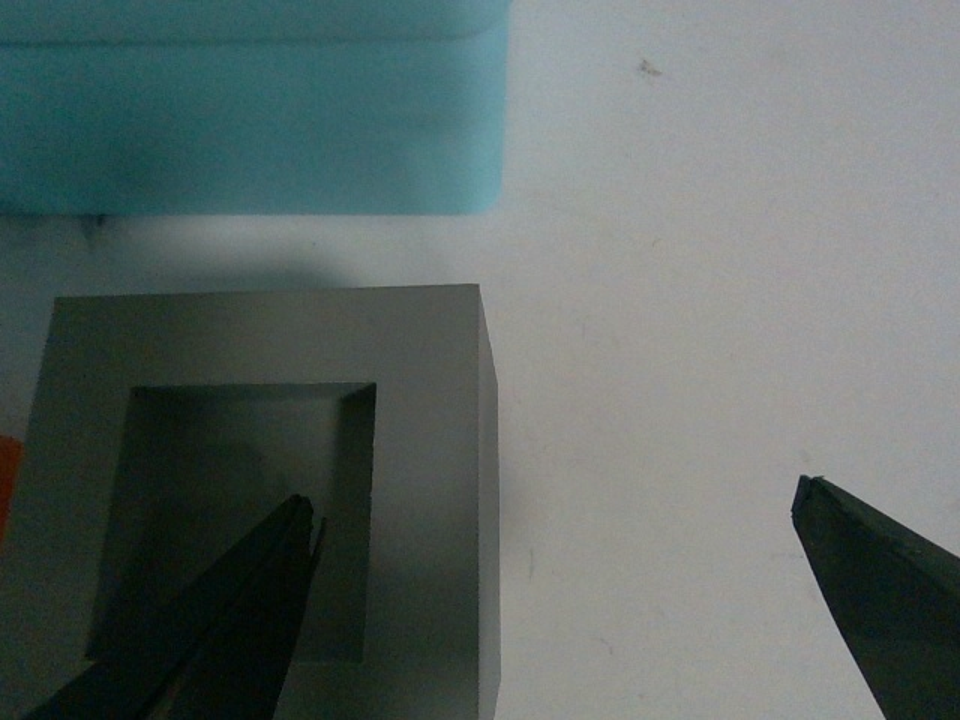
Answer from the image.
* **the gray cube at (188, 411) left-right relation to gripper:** left
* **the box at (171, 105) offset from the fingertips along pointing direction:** 8.5 cm
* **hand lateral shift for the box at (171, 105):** 8.6 cm to the left
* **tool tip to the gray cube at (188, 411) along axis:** 2.6 cm
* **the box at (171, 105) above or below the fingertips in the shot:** above
